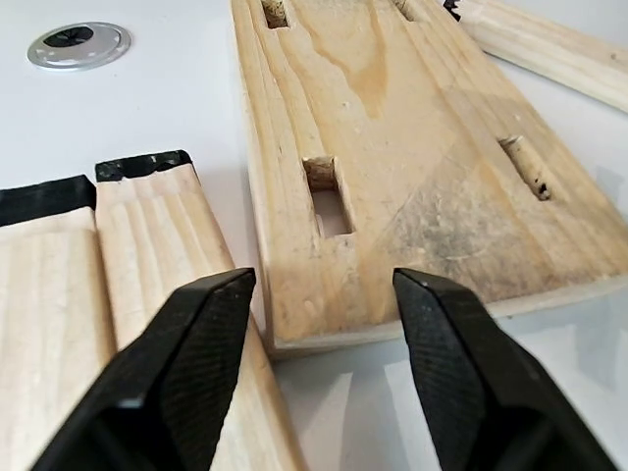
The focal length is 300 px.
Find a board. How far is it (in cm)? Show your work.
Location: (378, 107)
Edge pixels: (249, 179), (560, 141)
Size in pixels = √((560 - 249)² + (179 - 141)²) = 313 px
True size ≈ 14.6 cm
Distance from the camera = focal length · true size / size in pixels = 300 · 14.6 / 313 = 14.0 cm
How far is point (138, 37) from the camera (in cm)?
19.6
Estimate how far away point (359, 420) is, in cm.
9.5
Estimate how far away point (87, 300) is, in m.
0.09
